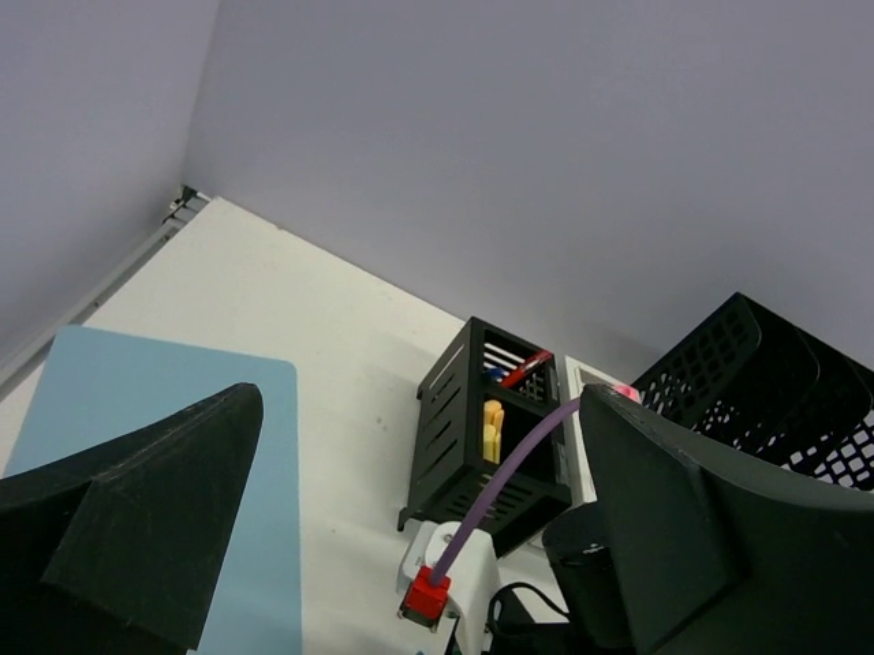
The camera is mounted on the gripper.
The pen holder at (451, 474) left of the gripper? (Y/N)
N

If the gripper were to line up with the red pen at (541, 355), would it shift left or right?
Hmm, right.

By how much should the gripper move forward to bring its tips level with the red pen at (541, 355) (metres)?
I'd say 0.26 m.

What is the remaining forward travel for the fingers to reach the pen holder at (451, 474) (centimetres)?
Roughly 11 cm.

